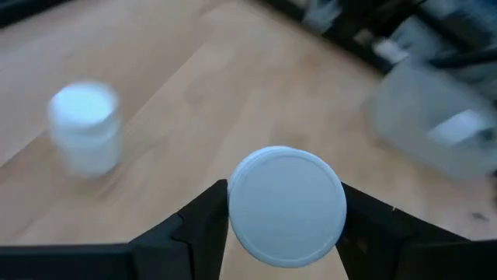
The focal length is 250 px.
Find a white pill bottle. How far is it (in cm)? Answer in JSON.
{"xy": [83, 113], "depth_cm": 16.6}
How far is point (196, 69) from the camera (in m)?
0.337
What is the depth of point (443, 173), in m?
0.391
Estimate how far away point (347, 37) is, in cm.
51.8
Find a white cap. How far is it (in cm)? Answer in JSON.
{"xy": [285, 189], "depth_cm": 7.8}
